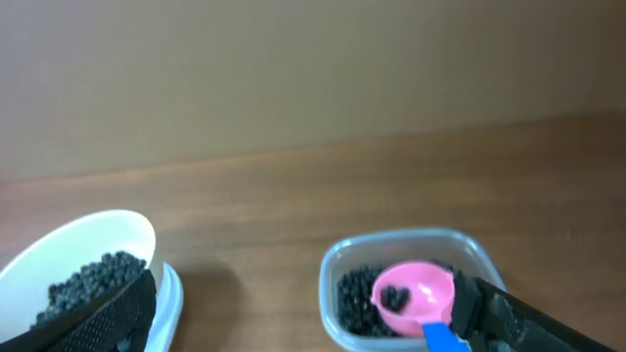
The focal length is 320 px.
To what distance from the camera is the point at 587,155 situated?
48.9 centimetres

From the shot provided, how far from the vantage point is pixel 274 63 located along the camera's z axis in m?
0.518

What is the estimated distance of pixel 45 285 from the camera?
0.358 metres

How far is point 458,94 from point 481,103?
0.049 meters

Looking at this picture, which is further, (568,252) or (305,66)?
(305,66)

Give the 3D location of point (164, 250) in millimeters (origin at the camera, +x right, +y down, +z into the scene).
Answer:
(-211, 110, 461)

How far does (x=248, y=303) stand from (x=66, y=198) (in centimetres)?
46.7

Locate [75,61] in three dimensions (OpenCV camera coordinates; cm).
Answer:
(-38.4, -18.8, 51.6)

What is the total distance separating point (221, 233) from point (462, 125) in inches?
18.47

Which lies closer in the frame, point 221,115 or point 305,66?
point 305,66

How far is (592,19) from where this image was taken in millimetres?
478

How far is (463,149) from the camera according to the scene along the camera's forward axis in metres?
0.546

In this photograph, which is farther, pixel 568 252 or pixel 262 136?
pixel 262 136

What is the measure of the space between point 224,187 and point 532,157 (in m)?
0.511

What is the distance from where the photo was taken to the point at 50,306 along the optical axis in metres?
0.343

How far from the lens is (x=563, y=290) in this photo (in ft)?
1.096

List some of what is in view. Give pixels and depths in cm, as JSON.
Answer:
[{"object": "tub", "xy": [337, 264], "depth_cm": 32.8}]

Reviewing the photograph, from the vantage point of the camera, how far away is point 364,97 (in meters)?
0.557
